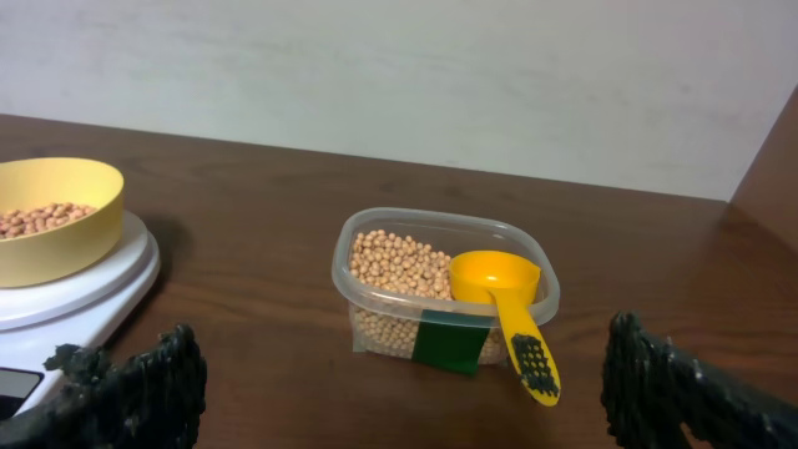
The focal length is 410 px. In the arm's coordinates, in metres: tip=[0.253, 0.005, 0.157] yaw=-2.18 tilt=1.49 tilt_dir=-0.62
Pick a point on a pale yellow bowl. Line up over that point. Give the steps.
Pale yellow bowl: pixel (43, 256)
Where the gripper would land: below the picture
Gap right in the picture ≈ -0.213 m
Gap up in the picture ≈ 0.143 m
Picture right, in the arm's axes = (cos(yaw), sin(yaw)) = (cos(-2.18), sin(-2.18)) = (-0.572, -0.820)
Picture up, in the arm's axes = (-sin(yaw), cos(yaw)) = (0.820, -0.572)
Move = gap right · picture right + gap up · picture up = -0.213 · (-0.572, -0.820) + 0.143 · (0.820, -0.572) = (0.239, 0.093) m
Target = tip + move = (0.253, 0.005) + (0.239, 0.093) = (0.492, 0.098) m
Distance to move = √(0.239² + 0.093²) = 0.256 m
Lined up to begin with (within 0.02 m)? 0.256 ≥ 0.02, so no
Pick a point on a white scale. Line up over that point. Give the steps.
White scale: pixel (72, 309)
Where the gripper would land: below the picture
Gap right in the picture ≈ -0.202 m
Gap up in the picture ≈ 0.138 m
Picture right, in the arm's axes = (cos(yaw), sin(yaw)) = (cos(-2.18), sin(-2.18)) = (-0.572, -0.820)
Picture up, in the arm's axes = (-sin(yaw), cos(yaw)) = (0.820, -0.572)
Move = gap right · picture right + gap up · picture up = -0.202 · (-0.572, -0.820) + 0.138 · (0.820, -0.572) = (0.229, 0.087) m
Target = tip + move = (0.253, 0.005) + (0.229, 0.087) = (0.482, 0.092) m
Distance to move = √(0.229² + 0.087²) = 0.245 m
Lined up to begin with (within 0.02 m)? 0.245 ≥ 0.02, so no
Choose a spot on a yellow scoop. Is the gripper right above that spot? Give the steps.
Yellow scoop: pixel (494, 276)
Where the gripper would land: below the picture
Gap right in the picture ≈ 0.086 m
Gap up in the picture ≈ 0.184 m
Picture right, in the arm's axes = (cos(yaw), sin(yaw)) = (cos(-2.18), sin(-2.18)) = (-0.572, -0.820)
Picture up, in the arm's axes = (-sin(yaw), cos(yaw)) = (0.820, -0.572)
Move = gap right · picture right + gap up · picture up = 0.086 · (-0.572, -0.820) + 0.184 · (0.820, -0.572) = (0.102, -0.176) m
Target = tip + move = (0.253, 0.005) + (0.102, -0.176) = (0.355, -0.171) m
Distance to move = √(0.102² + (-0.176)²) = 0.203 m
Lined up (within 0.02 m)? 0.203 ≥ 0.02, so no
